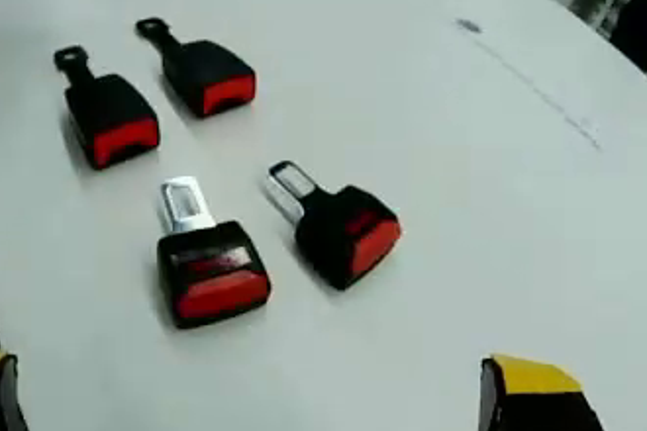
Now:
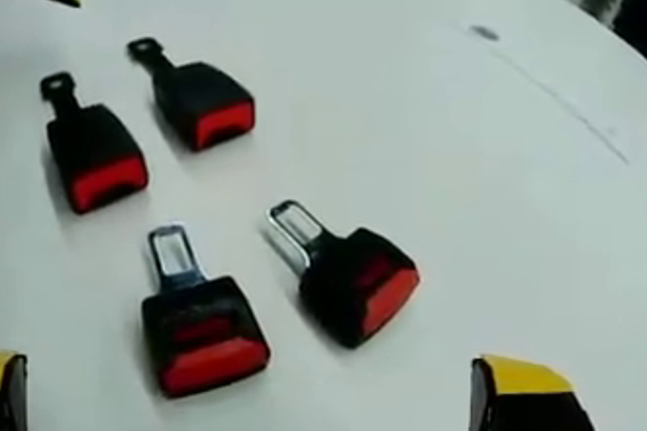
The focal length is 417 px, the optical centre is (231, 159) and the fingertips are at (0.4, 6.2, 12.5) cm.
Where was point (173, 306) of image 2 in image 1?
[185, 246]
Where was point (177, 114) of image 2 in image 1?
[184, 85]
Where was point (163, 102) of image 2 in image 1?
[171, 74]
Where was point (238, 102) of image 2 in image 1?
[241, 75]
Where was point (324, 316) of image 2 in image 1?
[316, 261]
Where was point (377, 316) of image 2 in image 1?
[364, 260]
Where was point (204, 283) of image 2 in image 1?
[213, 226]
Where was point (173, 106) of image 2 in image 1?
[180, 78]
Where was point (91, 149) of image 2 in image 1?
[107, 113]
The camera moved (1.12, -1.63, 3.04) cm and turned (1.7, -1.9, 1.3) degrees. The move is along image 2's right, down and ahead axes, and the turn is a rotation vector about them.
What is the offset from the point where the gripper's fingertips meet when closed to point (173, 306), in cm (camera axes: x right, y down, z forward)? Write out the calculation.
Same point in image 1: (185, 246)
Lens distortion: too large to triangulate
Depth ≈ 17.8 cm
Right of the camera ≈ -2.6 cm
Down from the camera ≈ 6.6 cm
From the fingertips = (right, down, depth) - fingertips = (-2.6, 6.6, 17.8) - (0.4, 6.2, 12.5) = (-3.0, 0.4, 5.3) cm
Would closing now pinch that exact spot? no
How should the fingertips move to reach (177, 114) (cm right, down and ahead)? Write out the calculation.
Same point in image 1: (184, 85)
Lens distortion: small
Without the rotation = (184, 85) rotated by (-1.7, 1.9, -1.3) degrees = (197, 99)
Parallax in x = 197 - 177 = 20 px
Pixels from centre = 197 - 231 = -34 px
Depth = (focal length * move right - pixels from centre * move ahead) / parallax = (417 * 1.12 - (-34) * 3.04) / 20 = (467.04 - (-103.36)) / 20 = 570.4 / 20 = 28.5 cm
Right of the camera = (x - centre x) * depth / focal length = (177 - 231) * 28.5 / 417 = -3.7 cm
Down from the camera = (y - centre y) * depth / focal length = (114 - 159) * 28.5 / 417 = -3.1 cm
From the fingertips = (right, down, depth) - fingertips = (-3.7, -3.1, 28.5) - (0.4, 6.2, 12.5) = (-4.1, -9.3, 16.0) cm
Would closing now pinch that exact spot? no
